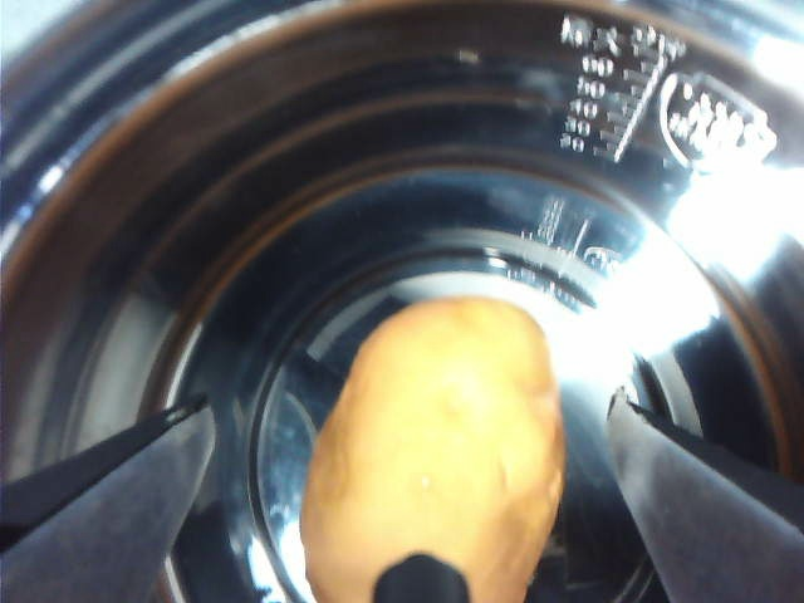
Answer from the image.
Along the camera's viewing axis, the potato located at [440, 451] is 117 mm out.
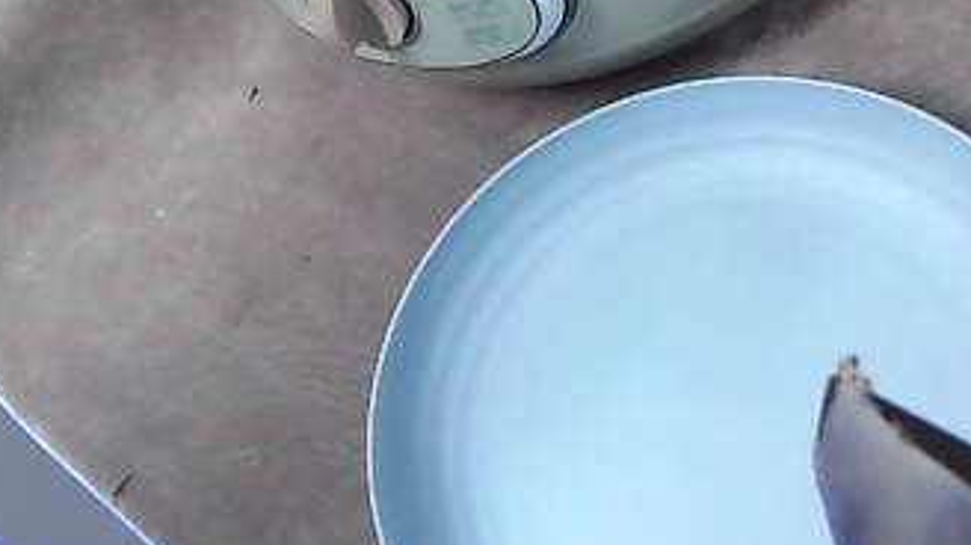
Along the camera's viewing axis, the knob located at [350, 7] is 400 mm out.
